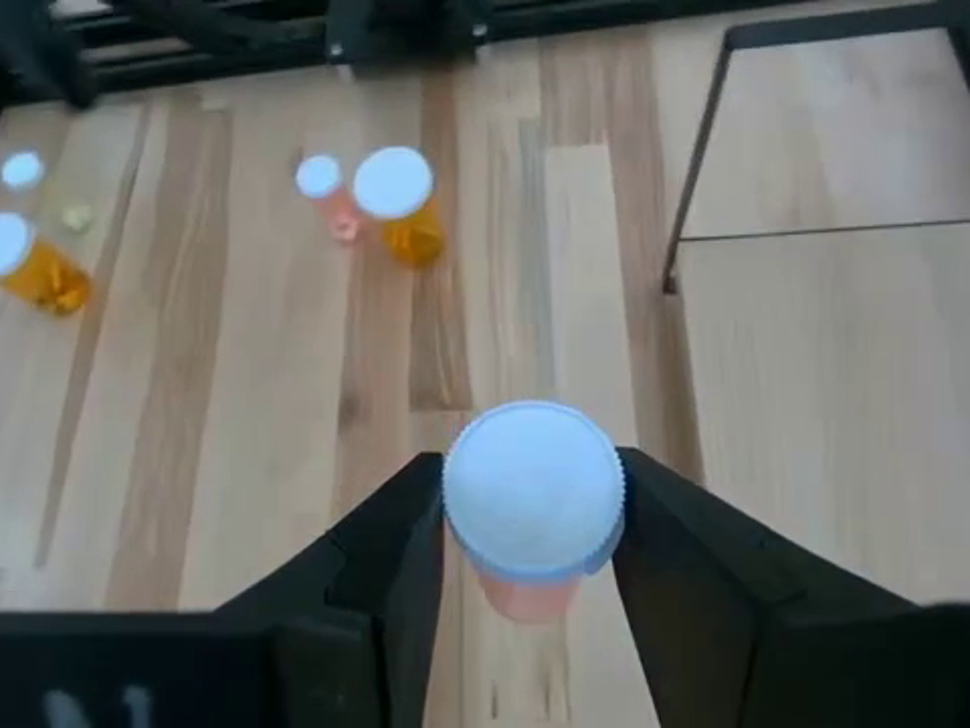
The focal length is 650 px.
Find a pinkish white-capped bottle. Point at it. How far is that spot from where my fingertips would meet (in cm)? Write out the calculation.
Where the fingertips would meet: at (522, 477), depth ~ 10.9 cm
Pinkish white-capped bottle: at (528, 504), depth ~ 8.8 cm
Ahead = object depth - fingertip depth = 8.8 - 10.9 = -2.1 cm
Right of the fingertips ~ -0.1 cm
Down from the fingertips ~ 0.0 cm
Total distance = sqrt(ahead**2 + right**2 + down**2) = sqrt((-2.1)**2 + (-0.1)**2 + 0.0**2) = 2.1 cm
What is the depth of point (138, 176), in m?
0.494
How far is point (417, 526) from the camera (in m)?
0.078
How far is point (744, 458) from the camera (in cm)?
30.3
